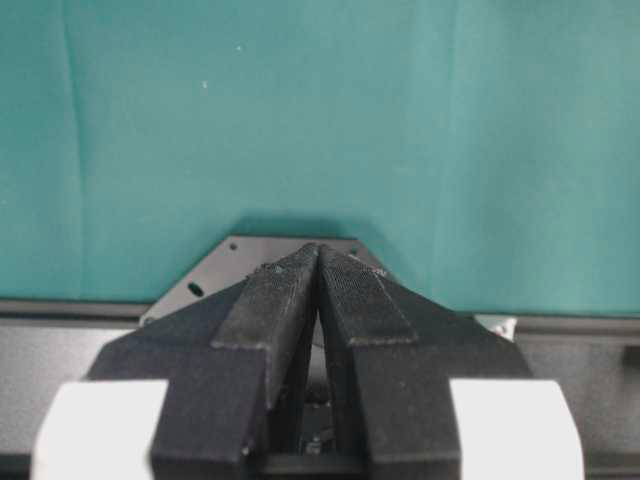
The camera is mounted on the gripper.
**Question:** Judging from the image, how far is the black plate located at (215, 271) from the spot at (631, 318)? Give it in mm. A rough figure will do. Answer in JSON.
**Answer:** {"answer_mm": 319}

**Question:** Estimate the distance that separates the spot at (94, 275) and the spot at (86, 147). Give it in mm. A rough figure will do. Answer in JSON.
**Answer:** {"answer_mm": 95}

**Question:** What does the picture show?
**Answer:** A dark gripper with white patches on its fingers points toward a teal surface, with a dark grey angular plate and metal rails below it.

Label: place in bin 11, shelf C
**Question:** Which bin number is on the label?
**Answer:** Bin 11.

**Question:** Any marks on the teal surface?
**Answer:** Faint creases and a few tiny pale specks.

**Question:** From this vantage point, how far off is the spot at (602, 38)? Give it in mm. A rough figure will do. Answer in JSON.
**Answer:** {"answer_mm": 433}

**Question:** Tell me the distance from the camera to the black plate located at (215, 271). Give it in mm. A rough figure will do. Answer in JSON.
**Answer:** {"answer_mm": 466}

